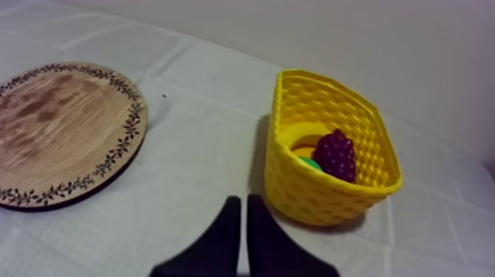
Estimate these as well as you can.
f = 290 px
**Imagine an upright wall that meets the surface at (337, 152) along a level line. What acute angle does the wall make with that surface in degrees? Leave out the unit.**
72

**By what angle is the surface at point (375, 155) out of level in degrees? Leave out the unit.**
74

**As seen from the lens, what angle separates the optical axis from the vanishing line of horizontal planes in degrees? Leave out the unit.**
41

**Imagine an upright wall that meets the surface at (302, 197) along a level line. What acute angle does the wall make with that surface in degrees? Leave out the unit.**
7

